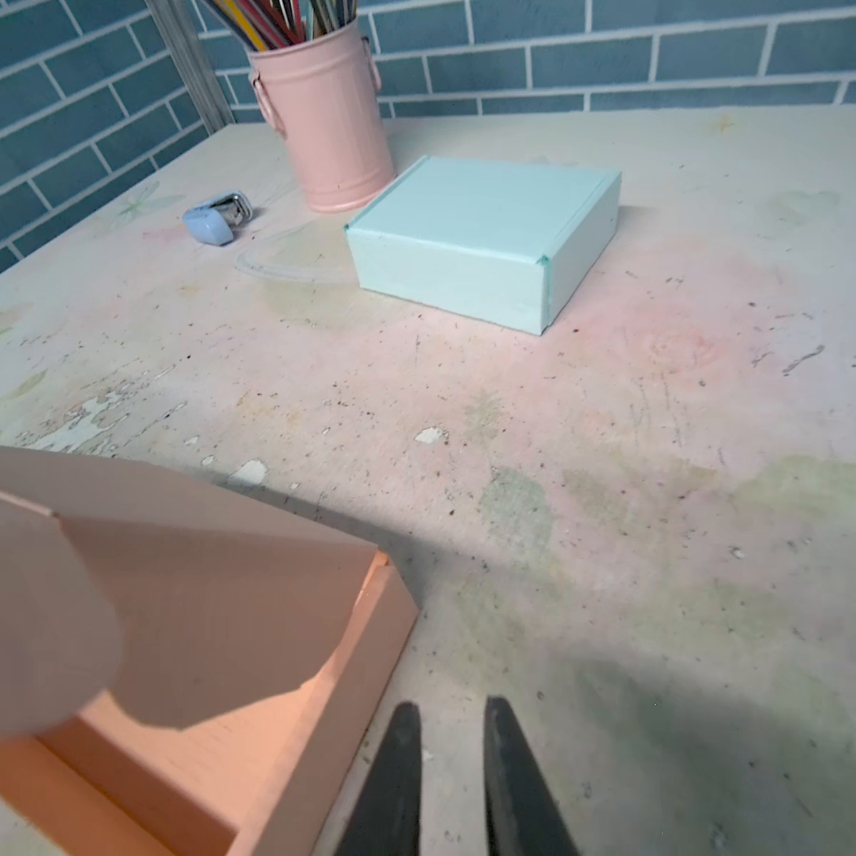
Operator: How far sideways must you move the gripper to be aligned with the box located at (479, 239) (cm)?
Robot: 2.4 cm right
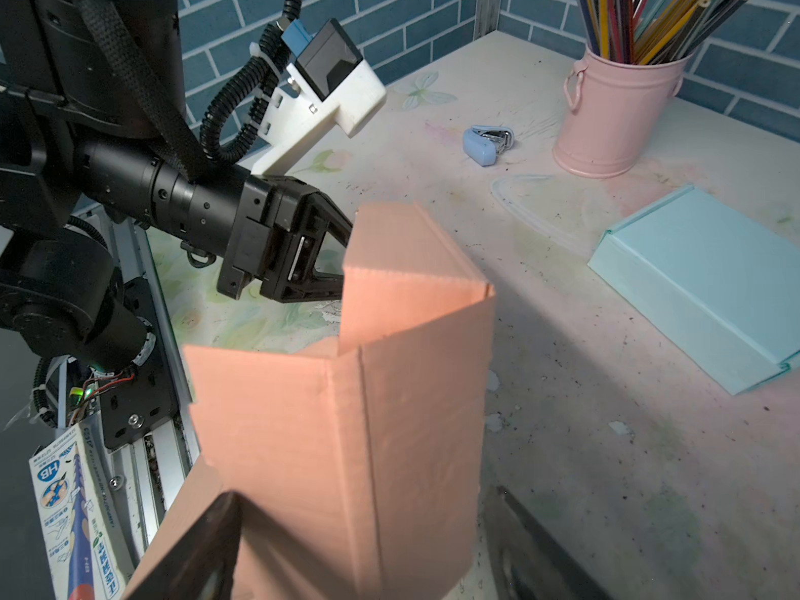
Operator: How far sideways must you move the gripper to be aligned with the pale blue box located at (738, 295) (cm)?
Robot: 30.2 cm right
